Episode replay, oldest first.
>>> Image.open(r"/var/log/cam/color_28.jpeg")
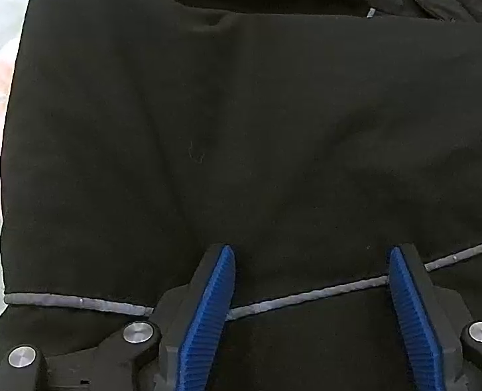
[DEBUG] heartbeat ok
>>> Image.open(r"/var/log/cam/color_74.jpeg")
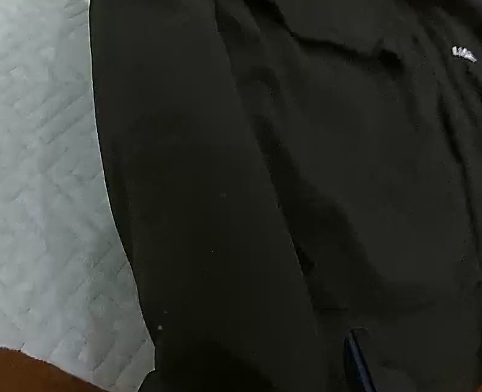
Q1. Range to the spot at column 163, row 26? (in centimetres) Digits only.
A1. 11.2

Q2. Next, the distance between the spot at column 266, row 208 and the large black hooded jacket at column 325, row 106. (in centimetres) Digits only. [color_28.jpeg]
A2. 4.7

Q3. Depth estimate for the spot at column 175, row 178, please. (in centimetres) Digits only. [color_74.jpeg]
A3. 9.7

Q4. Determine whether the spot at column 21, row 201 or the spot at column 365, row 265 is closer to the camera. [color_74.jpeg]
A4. spot at column 21, row 201

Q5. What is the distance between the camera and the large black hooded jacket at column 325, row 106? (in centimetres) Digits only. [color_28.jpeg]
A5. 15.1

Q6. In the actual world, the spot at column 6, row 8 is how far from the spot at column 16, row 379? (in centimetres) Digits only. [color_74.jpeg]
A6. 17.2

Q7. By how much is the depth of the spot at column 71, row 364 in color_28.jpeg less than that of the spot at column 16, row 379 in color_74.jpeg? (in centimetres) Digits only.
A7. 2.3

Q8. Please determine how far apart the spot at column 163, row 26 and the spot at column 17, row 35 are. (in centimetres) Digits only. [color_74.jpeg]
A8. 9.5

